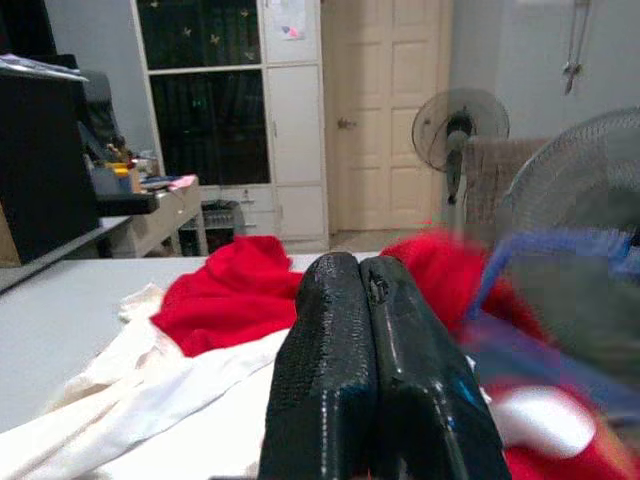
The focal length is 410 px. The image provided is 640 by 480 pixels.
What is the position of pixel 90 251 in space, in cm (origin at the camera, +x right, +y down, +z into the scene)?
(-54.4, 2.3, 94.2)

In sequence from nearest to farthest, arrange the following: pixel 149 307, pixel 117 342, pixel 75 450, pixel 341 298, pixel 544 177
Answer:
pixel 341 298 < pixel 75 450 < pixel 117 342 < pixel 149 307 < pixel 544 177

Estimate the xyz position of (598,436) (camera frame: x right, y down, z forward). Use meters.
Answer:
(0.128, 0.091, 0.188)

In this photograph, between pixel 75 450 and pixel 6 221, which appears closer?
pixel 75 450

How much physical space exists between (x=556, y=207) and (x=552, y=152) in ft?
0.309

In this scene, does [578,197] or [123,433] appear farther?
[578,197]

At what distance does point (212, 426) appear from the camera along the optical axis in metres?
0.280

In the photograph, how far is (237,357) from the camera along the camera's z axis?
1.029 ft

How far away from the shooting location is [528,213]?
2.357ft

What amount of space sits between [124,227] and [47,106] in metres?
0.324

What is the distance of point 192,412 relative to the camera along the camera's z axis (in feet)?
0.943

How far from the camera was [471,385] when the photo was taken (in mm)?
61

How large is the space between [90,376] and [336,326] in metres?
0.308

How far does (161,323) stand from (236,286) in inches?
5.31

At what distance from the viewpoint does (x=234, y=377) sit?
0.992 ft

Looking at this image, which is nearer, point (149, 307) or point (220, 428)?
point (220, 428)

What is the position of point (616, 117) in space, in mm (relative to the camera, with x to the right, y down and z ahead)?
(467, -198, 642)

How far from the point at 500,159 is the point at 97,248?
975 mm

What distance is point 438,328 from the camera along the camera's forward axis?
0.068m

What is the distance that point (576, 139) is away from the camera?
0.658 metres

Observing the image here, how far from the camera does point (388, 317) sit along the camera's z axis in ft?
0.224

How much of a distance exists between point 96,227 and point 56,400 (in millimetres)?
749

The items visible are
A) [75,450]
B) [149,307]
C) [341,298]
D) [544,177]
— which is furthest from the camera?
[544,177]
